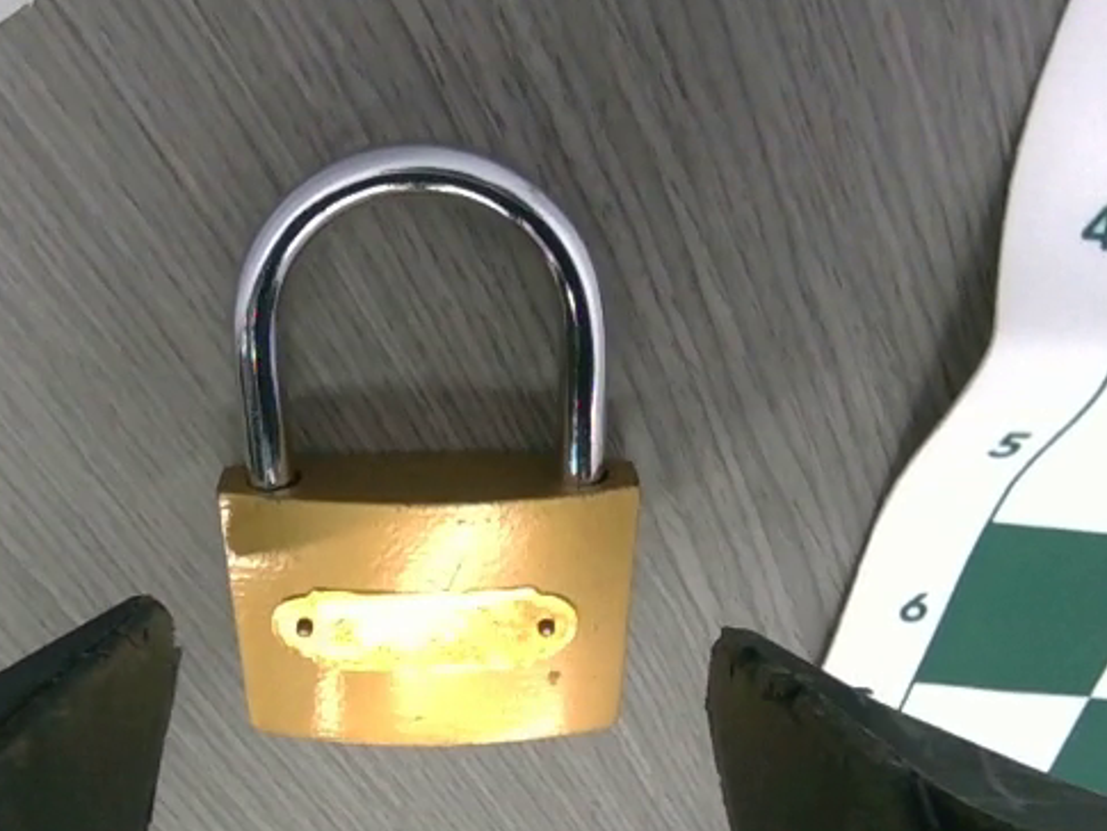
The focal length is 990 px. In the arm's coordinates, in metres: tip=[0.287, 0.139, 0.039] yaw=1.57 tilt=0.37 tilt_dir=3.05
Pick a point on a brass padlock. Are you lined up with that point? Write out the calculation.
Brass padlock: pixel (425, 565)
Spot straight below the gripper: (441, 603)
Gap right in the picture ≈ -0.002 m
Gap up in the picture ≈ 0.007 m
Picture right, in the arm's axes = (cos(yaw), sin(yaw)) = (cos(1.57), sin(1.57)) = (0.001, 1.000)
Picture up, in the arm's axes = (-sin(yaw), cos(yaw)) = (-1.000, 0.001)
Move = gap right · picture right + gap up · picture up = -0.002 · (0.001, 1.000) + 0.007 · (-1.000, 0.001) = (-0.007, -0.002) m
New position = tip + move = (0.287, 0.139) + (-0.007, -0.002) = (0.280, 0.137) m
Length of the move = √((-0.007)² + (-0.002)²) = 0.007 m
Lined up (within 0.02 m)? 0.007 < 0.02, so yes
